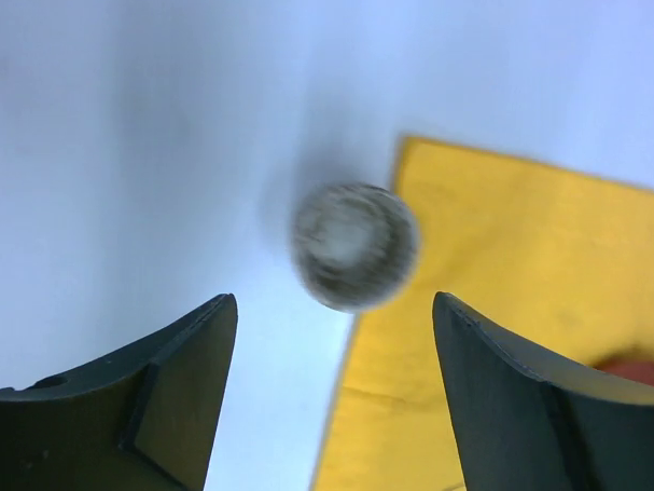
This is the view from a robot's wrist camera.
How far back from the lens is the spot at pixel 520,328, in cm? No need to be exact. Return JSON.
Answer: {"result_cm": 32}
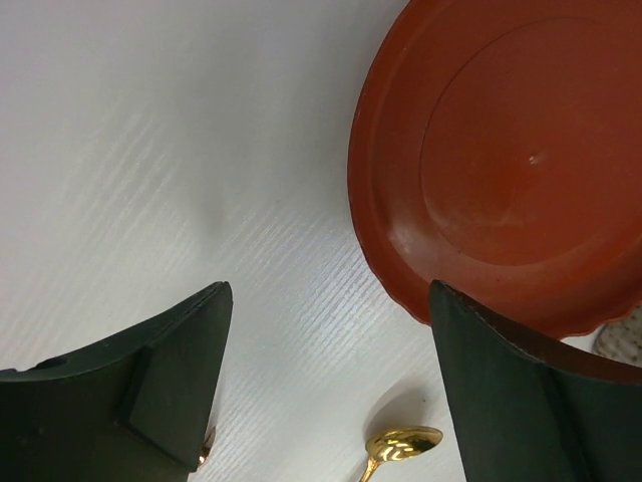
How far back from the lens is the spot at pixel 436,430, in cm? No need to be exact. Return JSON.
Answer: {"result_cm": 20}
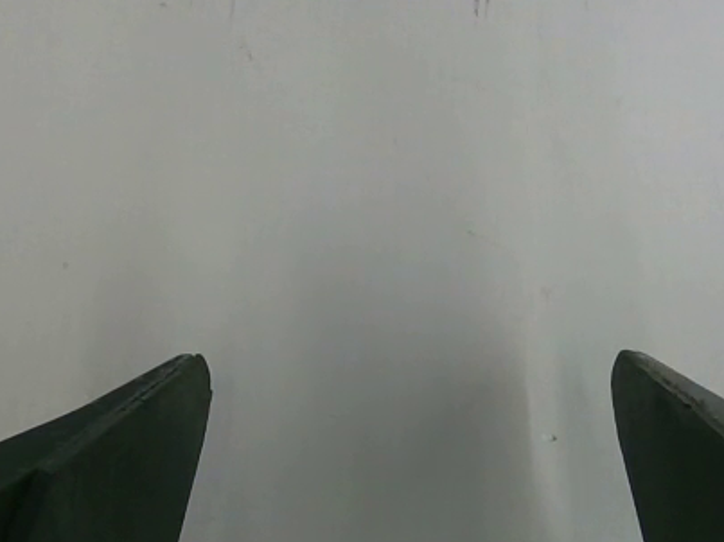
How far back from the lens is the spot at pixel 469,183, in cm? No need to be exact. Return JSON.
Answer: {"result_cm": 21}
